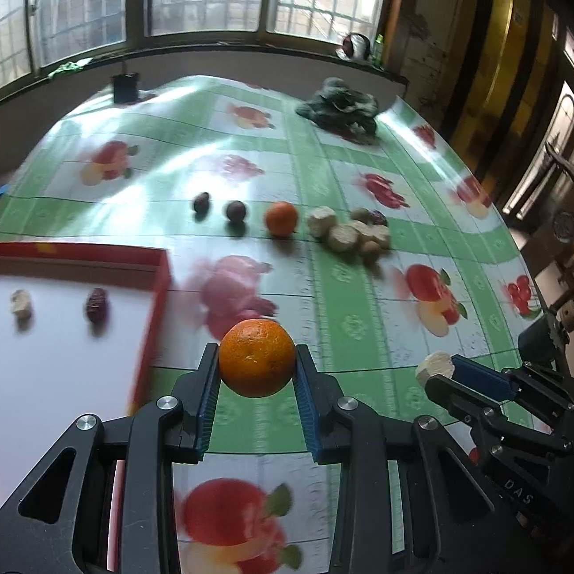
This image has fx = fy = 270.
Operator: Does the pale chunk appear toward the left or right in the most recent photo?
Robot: left
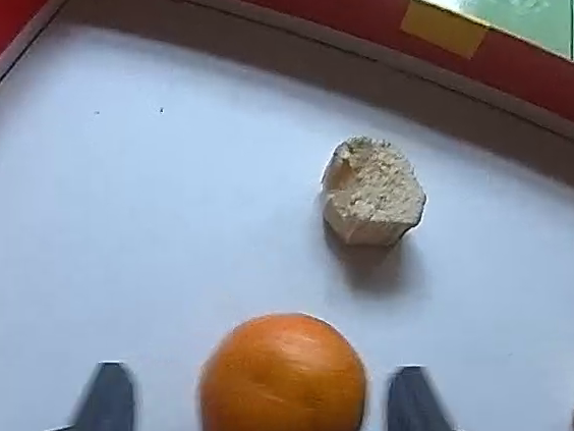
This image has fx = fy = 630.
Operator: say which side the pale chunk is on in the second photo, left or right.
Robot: right
